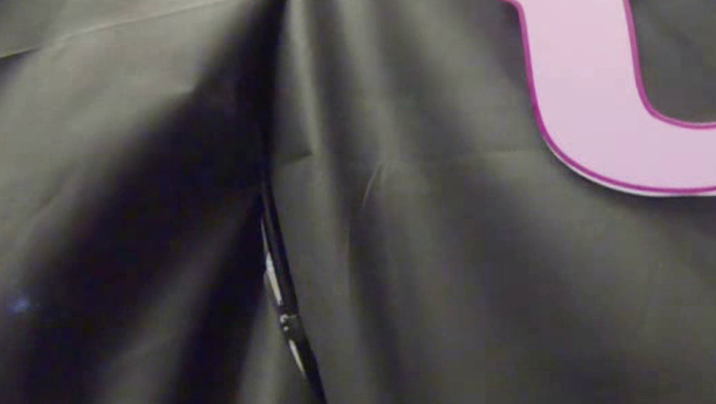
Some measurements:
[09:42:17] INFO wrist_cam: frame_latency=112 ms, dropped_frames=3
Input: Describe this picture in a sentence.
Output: A dark, creased sheet of material hangs in folds with a narrow gap showing something shiny behind it, and part of a pink curved shape with a darker pink edge sits at the upper right.
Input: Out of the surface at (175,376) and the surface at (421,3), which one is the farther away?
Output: the surface at (421,3)
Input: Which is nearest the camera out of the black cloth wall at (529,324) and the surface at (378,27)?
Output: the black cloth wall at (529,324)
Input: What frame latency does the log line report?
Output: 112 ms
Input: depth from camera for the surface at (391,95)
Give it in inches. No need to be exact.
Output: approximately 17 inches
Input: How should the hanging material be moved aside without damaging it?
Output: Hold it gently by a loose edge and draw it slowly to one side without tugging.
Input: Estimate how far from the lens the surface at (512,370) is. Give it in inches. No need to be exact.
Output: approximately 15 inches
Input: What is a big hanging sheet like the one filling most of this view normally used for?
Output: It is normally used to cover or screen off what is behind it.
